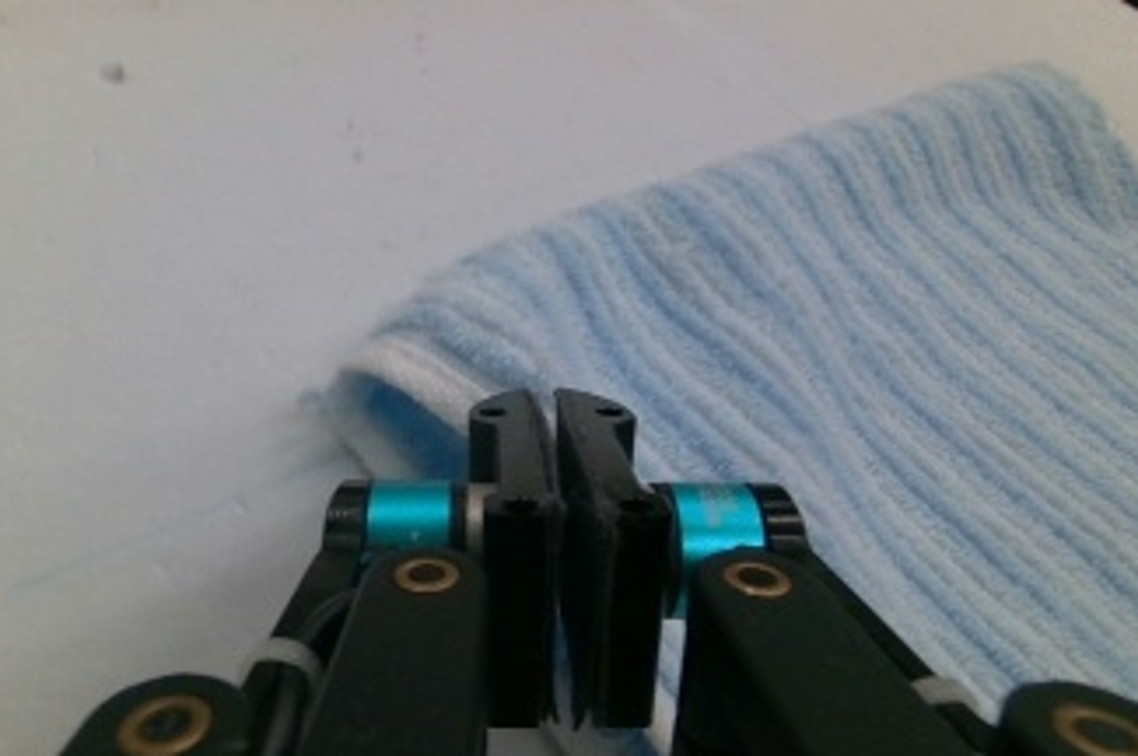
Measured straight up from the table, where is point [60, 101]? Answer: 0.0 cm
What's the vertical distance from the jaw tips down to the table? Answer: 1.7 cm
